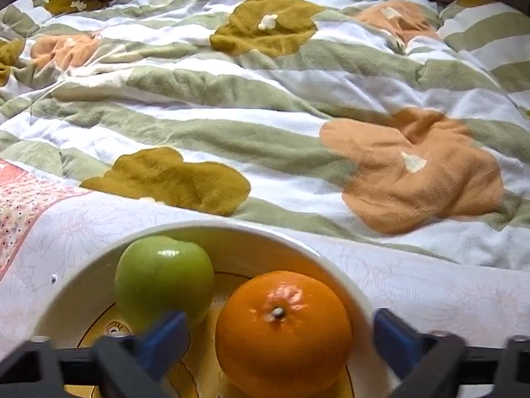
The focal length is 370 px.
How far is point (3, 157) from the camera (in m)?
0.65
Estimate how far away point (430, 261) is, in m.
0.24
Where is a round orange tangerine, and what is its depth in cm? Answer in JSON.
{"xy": [283, 336], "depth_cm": 14.4}
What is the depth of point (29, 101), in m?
0.75
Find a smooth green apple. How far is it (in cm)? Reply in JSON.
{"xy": [162, 282], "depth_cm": 16.9}
